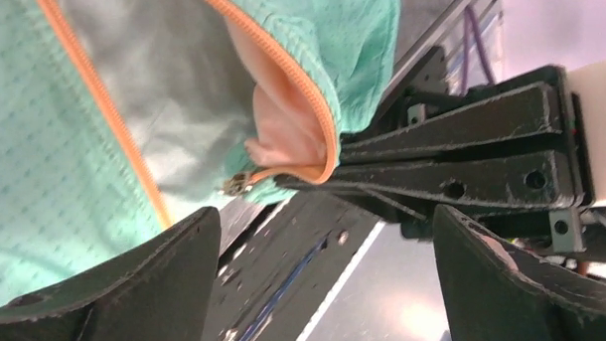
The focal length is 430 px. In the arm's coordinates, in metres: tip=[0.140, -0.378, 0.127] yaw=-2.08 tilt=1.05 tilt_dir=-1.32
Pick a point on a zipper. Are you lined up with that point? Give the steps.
Zipper: at (146, 178)
Spot straight below the gripper: (149, 165)
Gap right in the picture: about -0.005 m
Gap up in the picture: about -0.005 m
Picture right, in the arm's axes = (cos(yaw), sin(yaw)) = (cos(-2.08), sin(-2.08)) = (-0.487, -0.873)
Picture up, in the arm's axes = (-sin(yaw), cos(yaw)) = (0.873, -0.487)
Move = gap right * picture right + gap up * picture up = -0.005 * (-0.487, -0.873) + (-0.005) * (0.873, -0.487) = (-0.002, 0.007) m
Goal = tip + move = (0.140, -0.378) + (-0.002, 0.007) = (0.138, -0.371) m
Distance to move = sqrt((-0.002)^2 + 0.007^2) = 0.007 m
Lined up (within 0.02 m)? 0.007 < 0.02, so yes
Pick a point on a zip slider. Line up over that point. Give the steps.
Zip slider: at (237, 186)
Spot straight below the gripper: (149, 165)
Gap right in the picture: about 0.018 m
Gap up in the picture: about -0.007 m
Picture right, in the arm's axes = (cos(yaw), sin(yaw)) = (cos(-2.08), sin(-2.08)) = (-0.487, -0.873)
Picture up, in the arm's axes = (-sin(yaw), cos(yaw)) = (0.873, -0.487)
Move = gap right * picture right + gap up * picture up = 0.018 * (-0.487, -0.873) + (-0.007) * (0.873, -0.487) = (-0.015, -0.012) m
Goal = tip + move = (0.140, -0.378) + (-0.015, -0.012) = (0.125, -0.390) m
Distance to move = sqrt((-0.015)^2 + (-0.012)^2) = 0.019 m
Lined up already (within 0.02 m)? 0.019 < 0.02, so yes
